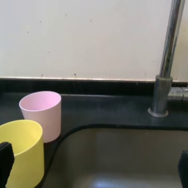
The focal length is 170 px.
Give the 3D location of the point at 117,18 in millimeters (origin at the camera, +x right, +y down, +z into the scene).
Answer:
(65, -205, 465)

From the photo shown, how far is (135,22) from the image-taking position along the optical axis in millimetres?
465

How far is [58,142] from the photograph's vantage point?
34.9cm

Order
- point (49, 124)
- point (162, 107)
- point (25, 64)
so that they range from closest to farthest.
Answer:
point (49, 124) → point (162, 107) → point (25, 64)

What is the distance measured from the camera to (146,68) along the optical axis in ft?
1.693

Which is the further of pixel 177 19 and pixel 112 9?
pixel 112 9

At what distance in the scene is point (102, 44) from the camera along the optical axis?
1.629ft

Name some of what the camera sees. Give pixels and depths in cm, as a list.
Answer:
- chrome faucet (167, 57): 39.4 cm

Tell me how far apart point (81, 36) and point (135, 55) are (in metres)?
0.164

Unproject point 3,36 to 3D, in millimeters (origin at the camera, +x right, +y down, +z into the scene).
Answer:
(-266, -168, 504)

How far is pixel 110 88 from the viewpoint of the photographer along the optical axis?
0.536m

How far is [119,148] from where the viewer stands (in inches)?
15.72

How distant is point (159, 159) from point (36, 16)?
1.606 feet

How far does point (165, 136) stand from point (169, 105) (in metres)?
0.121

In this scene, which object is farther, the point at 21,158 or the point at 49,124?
the point at 49,124

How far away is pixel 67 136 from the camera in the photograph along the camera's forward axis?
1.221 feet

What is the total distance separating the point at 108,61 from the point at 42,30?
0.688ft

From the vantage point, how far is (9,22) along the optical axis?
48.7cm
